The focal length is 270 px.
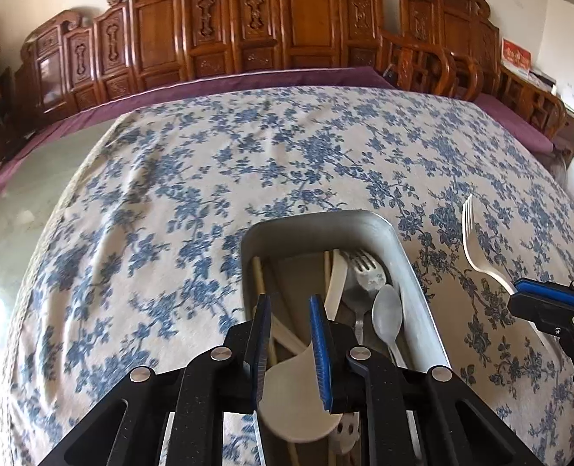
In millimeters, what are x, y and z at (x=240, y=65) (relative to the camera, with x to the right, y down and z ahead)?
(-211, -755, 1024)

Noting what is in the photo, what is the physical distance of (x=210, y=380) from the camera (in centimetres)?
6.5

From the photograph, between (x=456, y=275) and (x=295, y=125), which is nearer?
(x=456, y=275)

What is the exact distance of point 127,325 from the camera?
204 mm

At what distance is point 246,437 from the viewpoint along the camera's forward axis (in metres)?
0.148

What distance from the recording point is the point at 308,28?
93.8cm

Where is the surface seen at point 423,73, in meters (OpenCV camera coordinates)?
(0.479, -0.567, 0.729)

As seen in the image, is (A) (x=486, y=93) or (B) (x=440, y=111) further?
(A) (x=486, y=93)

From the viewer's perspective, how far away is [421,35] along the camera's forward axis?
94.0cm

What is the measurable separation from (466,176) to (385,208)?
183 mm

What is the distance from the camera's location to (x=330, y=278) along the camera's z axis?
21.6 cm

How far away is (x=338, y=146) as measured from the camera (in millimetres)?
379

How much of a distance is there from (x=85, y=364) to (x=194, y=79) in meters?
1.222

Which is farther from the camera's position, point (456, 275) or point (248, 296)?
point (456, 275)

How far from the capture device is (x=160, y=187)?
32.4 centimetres

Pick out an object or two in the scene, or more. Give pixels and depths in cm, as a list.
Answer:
- metal tray (408,295): 18.3 cm

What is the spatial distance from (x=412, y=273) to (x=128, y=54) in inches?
56.12

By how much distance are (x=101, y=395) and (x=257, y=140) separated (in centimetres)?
38.8
